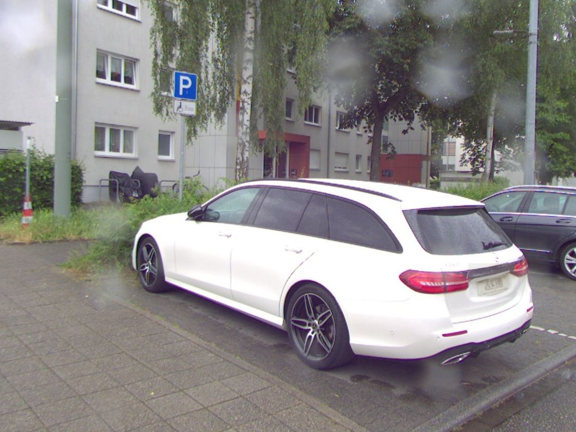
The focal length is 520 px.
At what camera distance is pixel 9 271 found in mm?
6971

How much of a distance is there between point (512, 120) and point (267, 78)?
22719mm

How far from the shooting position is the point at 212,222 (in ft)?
18.1

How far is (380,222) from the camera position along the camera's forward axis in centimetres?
413

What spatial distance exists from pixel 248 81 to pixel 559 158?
35116 mm

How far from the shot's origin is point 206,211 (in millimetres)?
5728

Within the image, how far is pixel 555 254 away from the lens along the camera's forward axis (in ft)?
28.6

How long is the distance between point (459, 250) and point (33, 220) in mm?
8665

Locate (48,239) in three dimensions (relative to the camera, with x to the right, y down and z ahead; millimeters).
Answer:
(-4328, 401, 9391)

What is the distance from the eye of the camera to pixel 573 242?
8.60 m

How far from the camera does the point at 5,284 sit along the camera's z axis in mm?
6277

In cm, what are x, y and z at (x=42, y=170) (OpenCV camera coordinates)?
(-616, -112, 1295)

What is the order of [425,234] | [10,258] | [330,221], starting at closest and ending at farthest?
[425,234] < [330,221] < [10,258]

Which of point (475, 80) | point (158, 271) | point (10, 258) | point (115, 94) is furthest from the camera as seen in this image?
point (475, 80)

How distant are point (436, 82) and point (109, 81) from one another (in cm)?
1648

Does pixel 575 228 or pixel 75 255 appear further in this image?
pixel 575 228

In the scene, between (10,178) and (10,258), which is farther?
(10,178)

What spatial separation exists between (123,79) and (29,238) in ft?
40.3

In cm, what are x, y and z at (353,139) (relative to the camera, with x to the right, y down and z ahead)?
(458, -520, 3638)

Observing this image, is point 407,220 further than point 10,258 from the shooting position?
No

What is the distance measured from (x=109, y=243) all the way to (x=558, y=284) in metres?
6.62

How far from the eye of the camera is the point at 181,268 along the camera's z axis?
594 centimetres

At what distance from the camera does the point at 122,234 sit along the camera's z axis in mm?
7560
